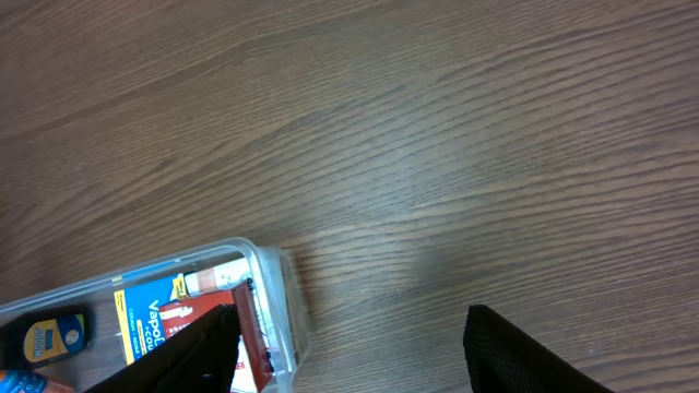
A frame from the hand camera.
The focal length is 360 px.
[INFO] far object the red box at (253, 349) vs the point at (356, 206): the point at (356, 206)
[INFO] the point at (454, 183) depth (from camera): 33.4 centimeters
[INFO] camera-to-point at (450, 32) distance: 34.8 centimeters
